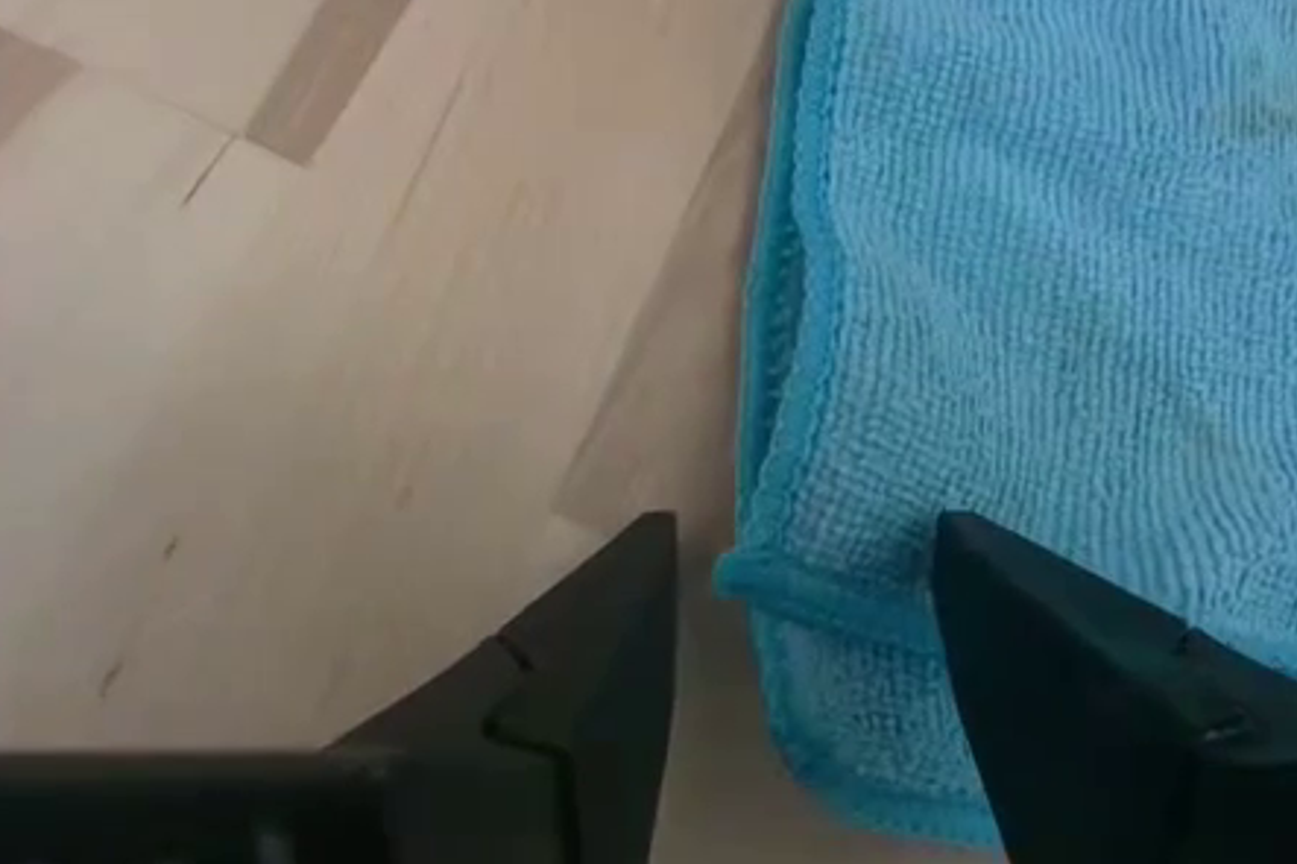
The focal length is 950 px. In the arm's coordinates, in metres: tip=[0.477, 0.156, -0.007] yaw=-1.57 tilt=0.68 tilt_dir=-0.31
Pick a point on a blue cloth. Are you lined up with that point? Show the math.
Blue cloth: at (1195, 306)
Going straight down, the gripper lands at: (804, 544)
Gap right in the image ≈ 0.056 m
Gap up in the image ≈ 0.033 m
Image right, in the arm's axes = (cos(yaw), sin(yaw)) = (cos(-1.57), sin(-1.57)) = (0.001, -1.000)
Image up, in the arm's axes = (-sin(yaw), cos(yaw)) = (1.000, 0.001)
Move = gap right × image right + gap up × image up = 0.056 × (0.001, -1.000) + 0.033 × (1.000, 0.001) = (0.033, -0.056) m
Target = tip + move = (0.477, 0.156) + (0.033, -0.056) = (0.510, 0.100) m
Distance to move = √(0.033² + (-0.056)²) = 0.065 m
Lined up (within 0.02 m)? 0.065 ≥ 0.02, so no
